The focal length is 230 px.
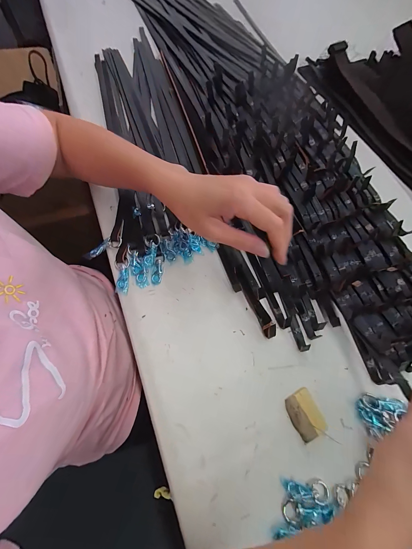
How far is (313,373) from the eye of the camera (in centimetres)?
32.6

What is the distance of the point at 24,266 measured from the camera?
0.264 metres

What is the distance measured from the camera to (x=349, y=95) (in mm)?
489

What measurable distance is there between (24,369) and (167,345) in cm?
15.9

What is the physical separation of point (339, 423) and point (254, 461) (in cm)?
12.2

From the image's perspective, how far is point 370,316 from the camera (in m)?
0.350

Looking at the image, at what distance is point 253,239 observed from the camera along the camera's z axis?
233 millimetres

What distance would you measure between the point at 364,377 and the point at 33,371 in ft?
1.339

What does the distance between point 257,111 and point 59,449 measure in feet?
1.903

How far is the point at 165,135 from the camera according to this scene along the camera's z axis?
1.489 ft

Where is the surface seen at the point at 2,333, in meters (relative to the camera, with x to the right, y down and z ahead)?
(-0.185, 0.053, 0.211)

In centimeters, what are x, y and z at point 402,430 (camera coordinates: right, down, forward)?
(18.1, 14.4, 21.4)

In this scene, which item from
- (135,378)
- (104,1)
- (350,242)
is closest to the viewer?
(350,242)

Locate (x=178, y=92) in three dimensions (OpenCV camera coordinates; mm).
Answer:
(-58, -382, 485)

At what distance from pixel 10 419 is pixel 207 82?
1.968 feet

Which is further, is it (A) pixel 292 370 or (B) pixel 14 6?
(B) pixel 14 6

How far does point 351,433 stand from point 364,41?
1448mm

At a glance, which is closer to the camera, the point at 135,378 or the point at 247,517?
the point at 247,517

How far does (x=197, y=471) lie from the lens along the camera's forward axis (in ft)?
0.909

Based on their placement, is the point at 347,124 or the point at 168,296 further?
the point at 347,124

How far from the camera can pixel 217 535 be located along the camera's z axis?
0.258 m

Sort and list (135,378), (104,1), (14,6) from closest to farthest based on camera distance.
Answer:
(135,378) < (104,1) < (14,6)

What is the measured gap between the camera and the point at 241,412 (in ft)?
0.990
